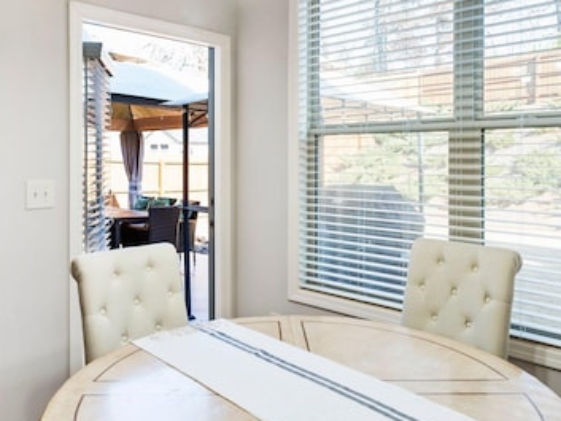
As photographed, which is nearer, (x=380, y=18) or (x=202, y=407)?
(x=202, y=407)

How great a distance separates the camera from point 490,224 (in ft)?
7.12

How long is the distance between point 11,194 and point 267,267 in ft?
4.69

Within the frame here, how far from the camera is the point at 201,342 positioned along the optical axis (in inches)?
65.6

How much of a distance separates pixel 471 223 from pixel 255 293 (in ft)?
4.51

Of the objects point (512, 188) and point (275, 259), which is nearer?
point (512, 188)

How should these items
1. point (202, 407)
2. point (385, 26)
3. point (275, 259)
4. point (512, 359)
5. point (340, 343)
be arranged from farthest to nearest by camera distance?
1. point (275, 259)
2. point (385, 26)
3. point (512, 359)
4. point (340, 343)
5. point (202, 407)

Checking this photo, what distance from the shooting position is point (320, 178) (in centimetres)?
281

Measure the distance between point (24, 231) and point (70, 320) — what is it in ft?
1.57

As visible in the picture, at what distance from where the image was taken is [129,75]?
5.14 metres

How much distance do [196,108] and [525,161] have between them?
3068 mm

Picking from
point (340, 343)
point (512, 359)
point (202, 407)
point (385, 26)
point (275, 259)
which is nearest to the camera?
point (202, 407)

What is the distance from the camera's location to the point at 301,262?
2857 mm

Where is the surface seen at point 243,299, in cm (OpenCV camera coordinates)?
(-23, 55, 316)

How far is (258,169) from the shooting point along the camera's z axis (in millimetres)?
3045

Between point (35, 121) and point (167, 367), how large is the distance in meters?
1.39

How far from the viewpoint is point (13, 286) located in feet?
7.24

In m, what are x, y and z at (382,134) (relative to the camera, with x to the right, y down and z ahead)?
(0.49, -0.37, 2.54)

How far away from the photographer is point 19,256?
2.22 meters

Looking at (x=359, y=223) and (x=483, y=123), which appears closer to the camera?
(x=483, y=123)

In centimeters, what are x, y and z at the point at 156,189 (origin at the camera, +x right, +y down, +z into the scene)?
(-225, -37, 925)

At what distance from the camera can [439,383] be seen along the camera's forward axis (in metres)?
1.38

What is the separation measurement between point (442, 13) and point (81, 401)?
80.5 inches
